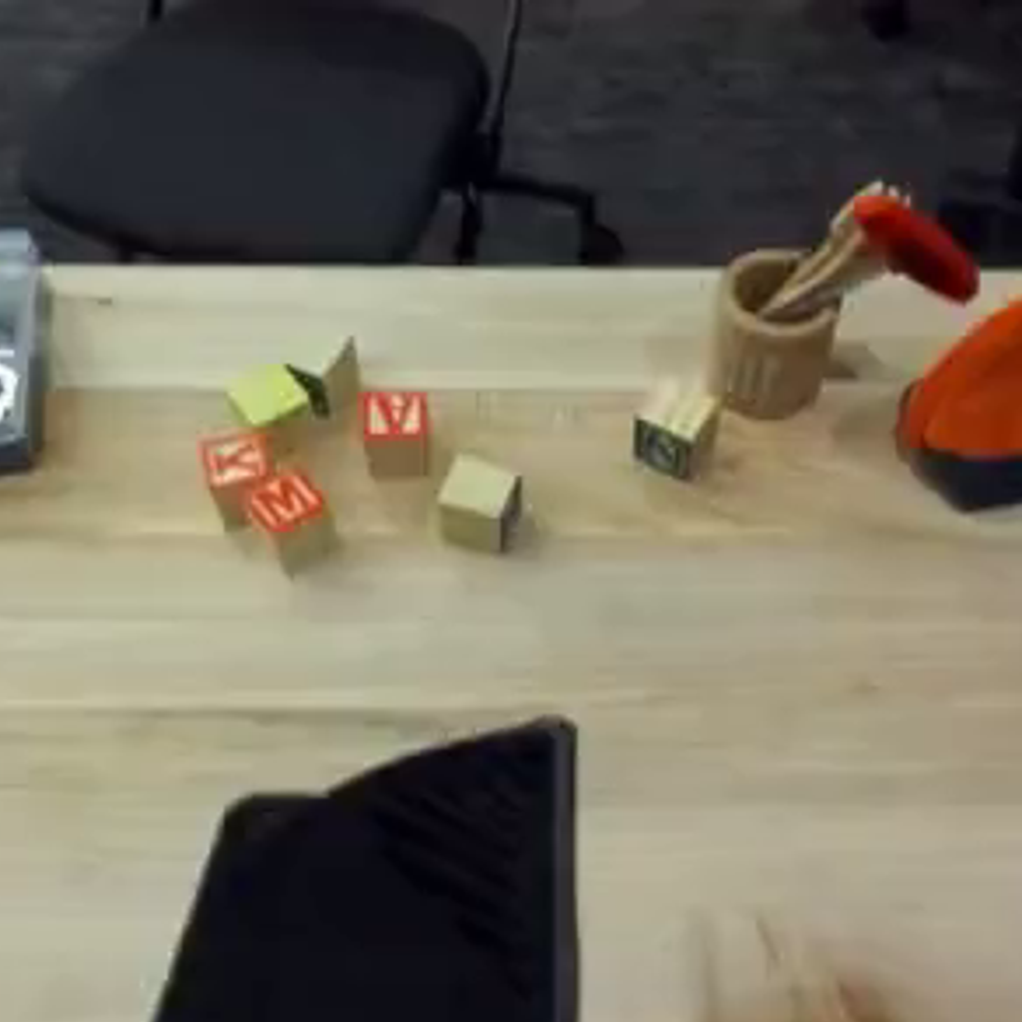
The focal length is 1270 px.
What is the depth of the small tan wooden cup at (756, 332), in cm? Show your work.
Physical size ≈ 5.4 cm
Endpoints: (716, 328), (831, 340)
Size in the image = sqrt((831 - 716)^2 + (340 - 328)^2) = 116 px
Distance = focal length * physical size / size in the image = 1270 * 5.4 / 116 = 59.1 cm
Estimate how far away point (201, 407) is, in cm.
63.9
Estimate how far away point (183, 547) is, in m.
0.594
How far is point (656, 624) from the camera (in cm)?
57.3
